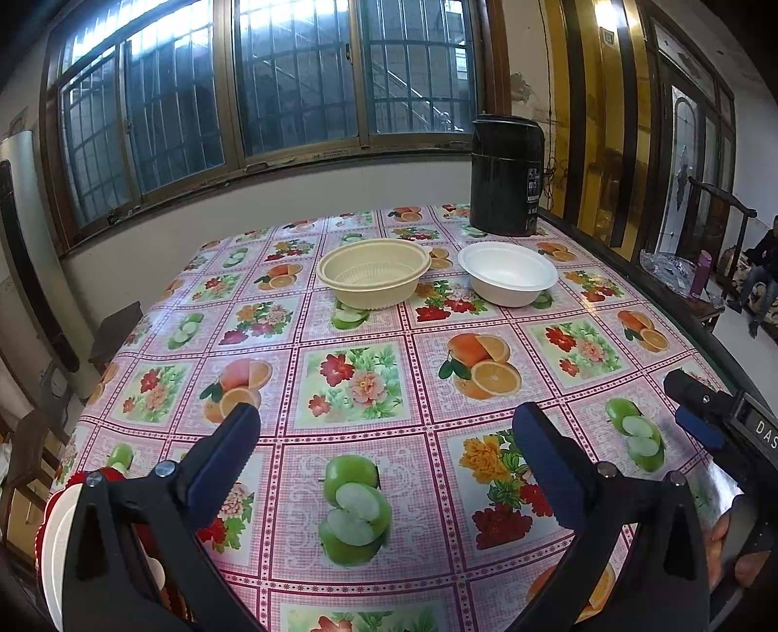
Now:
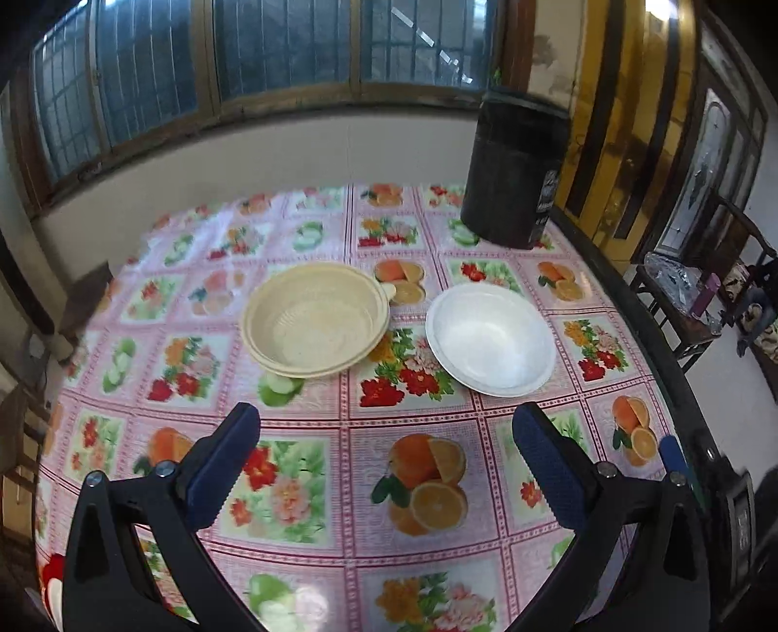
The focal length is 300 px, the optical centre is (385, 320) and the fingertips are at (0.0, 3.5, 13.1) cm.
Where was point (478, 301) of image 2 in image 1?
[493, 253]
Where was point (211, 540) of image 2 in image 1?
[285, 435]
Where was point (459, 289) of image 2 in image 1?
[477, 246]
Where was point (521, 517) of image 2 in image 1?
[567, 382]
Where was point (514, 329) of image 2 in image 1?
[526, 267]
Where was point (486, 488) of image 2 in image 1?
[531, 363]
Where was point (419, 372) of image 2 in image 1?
[459, 301]
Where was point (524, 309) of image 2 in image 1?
[530, 256]
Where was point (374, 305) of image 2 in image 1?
[417, 259]
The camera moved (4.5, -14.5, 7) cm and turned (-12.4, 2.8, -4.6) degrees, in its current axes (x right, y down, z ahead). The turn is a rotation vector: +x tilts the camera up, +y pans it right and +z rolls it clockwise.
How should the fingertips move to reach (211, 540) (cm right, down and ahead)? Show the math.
Same point in image 1: (285, 435)
Lens distortion: too large to triangulate
Depth ≈ 16.6 cm
Right of the camera ≈ -14.4 cm
Down from the camera ≈ 18.3 cm
From the fingertips = (right, down, depth) - fingertips = (-14.4, 18.3, 16.6) - (0.0, 3.5, 13.1) = (-14.4, 14.8, 3.5) cm
If I closed now, would that point be between the fingertips? no
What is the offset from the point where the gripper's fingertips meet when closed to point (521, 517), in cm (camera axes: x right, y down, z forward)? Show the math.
Same point in image 1: (567, 382)
Lens distortion: too large to triangulate
Depth ≈ 18.9 cm
Right of the camera ≈ 11.3 cm
Down from the camera ≈ 16.3 cm
From the fingertips = (right, down, depth) - fingertips = (11.3, 16.3, 18.9) - (0.0, 3.5, 13.1) = (11.3, 12.8, 5.8) cm
If I closed now, would that point be between the fingertips? no
